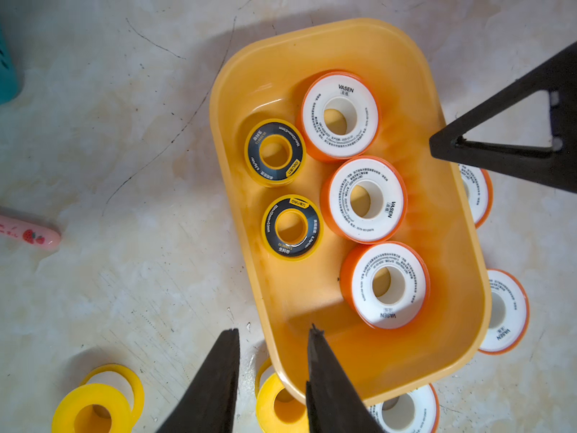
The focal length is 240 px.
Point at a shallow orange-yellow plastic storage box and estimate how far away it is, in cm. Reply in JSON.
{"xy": [391, 361], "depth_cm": 18.3}
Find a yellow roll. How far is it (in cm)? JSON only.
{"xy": [97, 417], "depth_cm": 20.2}
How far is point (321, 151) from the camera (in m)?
0.20
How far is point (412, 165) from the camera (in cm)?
20.6
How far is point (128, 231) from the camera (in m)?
0.21
